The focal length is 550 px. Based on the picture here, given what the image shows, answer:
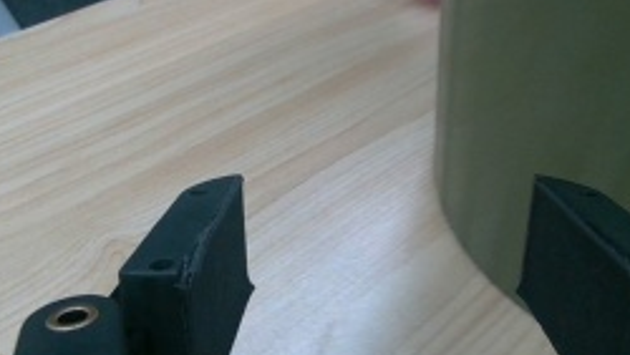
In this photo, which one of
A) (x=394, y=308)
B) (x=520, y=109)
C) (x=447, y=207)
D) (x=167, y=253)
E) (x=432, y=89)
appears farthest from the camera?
(x=432, y=89)

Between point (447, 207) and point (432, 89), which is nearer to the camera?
point (447, 207)

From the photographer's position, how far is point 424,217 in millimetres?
201

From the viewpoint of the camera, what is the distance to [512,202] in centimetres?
15.8

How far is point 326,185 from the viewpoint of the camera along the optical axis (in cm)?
21.5

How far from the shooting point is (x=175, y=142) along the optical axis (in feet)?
0.774

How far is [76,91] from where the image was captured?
264 millimetres

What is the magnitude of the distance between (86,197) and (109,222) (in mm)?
18

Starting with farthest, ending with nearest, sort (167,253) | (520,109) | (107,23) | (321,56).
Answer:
(107,23) > (321,56) > (520,109) > (167,253)

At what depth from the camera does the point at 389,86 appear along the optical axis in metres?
0.257

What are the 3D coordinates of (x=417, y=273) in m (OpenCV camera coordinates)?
(0.035, 0.033, 0.184)

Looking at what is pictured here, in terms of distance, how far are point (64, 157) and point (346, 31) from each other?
15.0cm

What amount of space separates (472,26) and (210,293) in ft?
0.336

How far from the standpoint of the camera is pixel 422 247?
191 mm

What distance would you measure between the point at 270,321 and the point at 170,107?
122 mm

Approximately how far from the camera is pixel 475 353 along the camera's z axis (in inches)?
6.39

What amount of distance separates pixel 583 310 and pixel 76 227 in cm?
17.9

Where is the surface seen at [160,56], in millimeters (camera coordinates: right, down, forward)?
(-77, -60, 281)

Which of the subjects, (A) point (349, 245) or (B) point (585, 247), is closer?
(B) point (585, 247)

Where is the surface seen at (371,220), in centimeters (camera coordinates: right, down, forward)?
(2.1, 1.6, 20.1)

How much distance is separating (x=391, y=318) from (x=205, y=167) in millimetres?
99

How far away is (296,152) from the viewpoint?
0.749 ft
